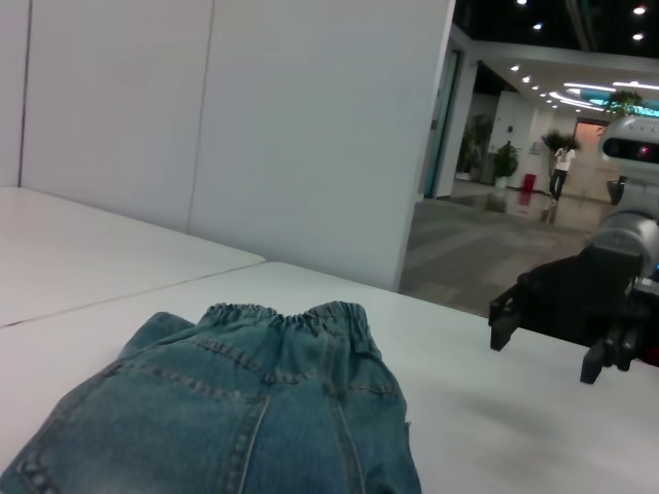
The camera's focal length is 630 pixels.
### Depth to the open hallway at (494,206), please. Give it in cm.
567.7 centimeters.

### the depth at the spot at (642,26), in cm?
Somewhere near 540.4 centimeters.

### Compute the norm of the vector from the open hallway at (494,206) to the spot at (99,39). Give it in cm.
~497.4 centimeters

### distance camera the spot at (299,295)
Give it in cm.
81.9 centimeters.

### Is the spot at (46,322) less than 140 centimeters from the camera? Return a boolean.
true

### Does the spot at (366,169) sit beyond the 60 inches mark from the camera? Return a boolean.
false

